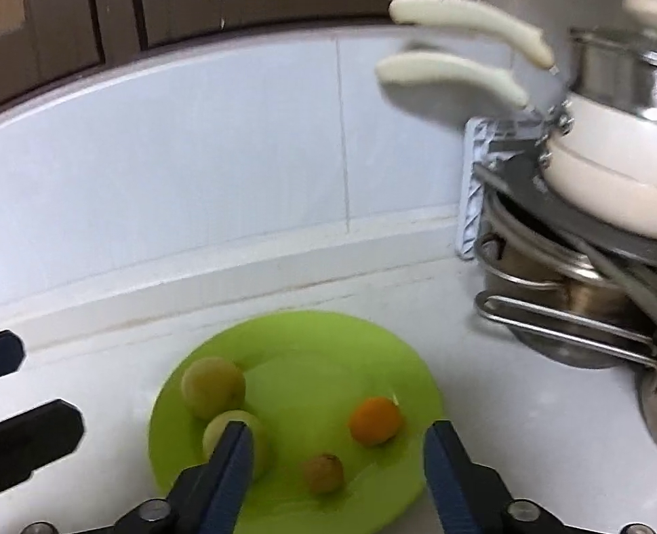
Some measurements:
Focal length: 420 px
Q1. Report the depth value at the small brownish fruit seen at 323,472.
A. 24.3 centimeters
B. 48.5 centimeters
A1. A.

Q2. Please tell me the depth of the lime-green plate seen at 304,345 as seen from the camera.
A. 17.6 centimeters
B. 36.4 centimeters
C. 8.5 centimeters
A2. B.

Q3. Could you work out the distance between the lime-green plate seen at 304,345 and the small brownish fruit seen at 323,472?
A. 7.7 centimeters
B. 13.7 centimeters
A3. B.

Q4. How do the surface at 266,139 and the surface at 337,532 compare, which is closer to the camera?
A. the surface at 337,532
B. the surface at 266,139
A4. A.

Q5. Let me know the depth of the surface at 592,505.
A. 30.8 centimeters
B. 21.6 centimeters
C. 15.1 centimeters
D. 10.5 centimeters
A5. B.

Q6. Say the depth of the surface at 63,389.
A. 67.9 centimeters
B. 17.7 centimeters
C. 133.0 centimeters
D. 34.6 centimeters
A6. D.

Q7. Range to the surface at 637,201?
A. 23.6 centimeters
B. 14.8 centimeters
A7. A.

